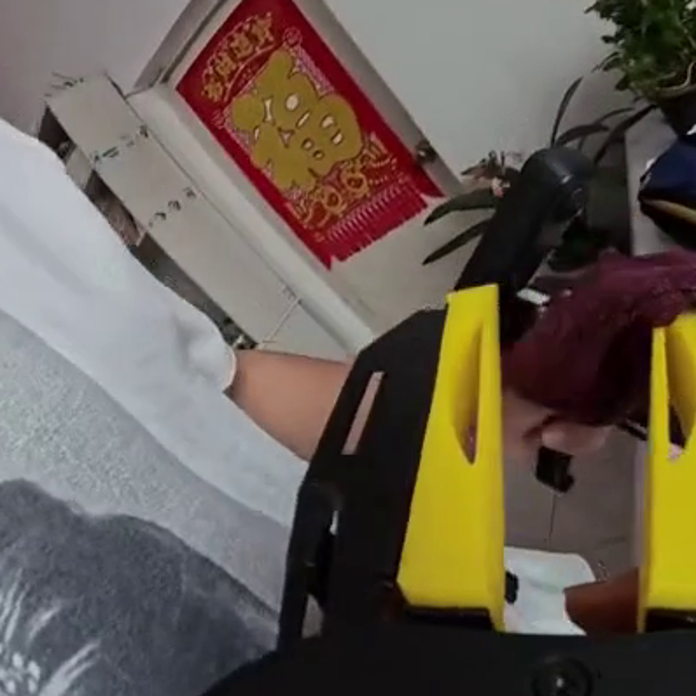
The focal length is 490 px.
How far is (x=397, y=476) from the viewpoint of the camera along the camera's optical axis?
0.080 meters

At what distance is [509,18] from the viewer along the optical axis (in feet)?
4.087

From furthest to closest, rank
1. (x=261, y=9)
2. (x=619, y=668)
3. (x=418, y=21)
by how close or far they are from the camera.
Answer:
1. (x=261, y=9)
2. (x=418, y=21)
3. (x=619, y=668)

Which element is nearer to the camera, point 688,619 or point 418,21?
point 688,619

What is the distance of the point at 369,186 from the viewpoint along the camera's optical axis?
2102 millimetres

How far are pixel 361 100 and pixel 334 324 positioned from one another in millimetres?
1045

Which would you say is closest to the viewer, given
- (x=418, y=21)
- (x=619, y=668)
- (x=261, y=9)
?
(x=619, y=668)

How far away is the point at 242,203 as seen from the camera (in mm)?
2385

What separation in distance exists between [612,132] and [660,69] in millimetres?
444

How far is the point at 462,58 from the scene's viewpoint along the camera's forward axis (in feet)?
4.586

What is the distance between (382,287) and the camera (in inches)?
94.20

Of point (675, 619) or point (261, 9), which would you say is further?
point (261, 9)

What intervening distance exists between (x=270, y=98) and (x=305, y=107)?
0.604ft

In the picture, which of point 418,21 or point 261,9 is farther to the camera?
point 261,9

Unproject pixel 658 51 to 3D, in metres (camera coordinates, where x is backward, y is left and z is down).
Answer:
(-0.726, -0.574, -0.599)

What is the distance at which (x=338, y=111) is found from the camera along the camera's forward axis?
1.945 metres

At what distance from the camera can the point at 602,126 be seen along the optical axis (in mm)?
1151

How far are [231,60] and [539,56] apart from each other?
4.604ft

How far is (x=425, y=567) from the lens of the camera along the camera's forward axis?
6.7cm

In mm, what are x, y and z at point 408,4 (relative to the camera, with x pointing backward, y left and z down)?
(-1376, -117, -1102)

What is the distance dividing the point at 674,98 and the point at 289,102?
1662mm

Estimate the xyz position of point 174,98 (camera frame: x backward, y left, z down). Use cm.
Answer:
(-228.8, 94.0, -116.8)

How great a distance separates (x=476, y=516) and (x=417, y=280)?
7.330ft
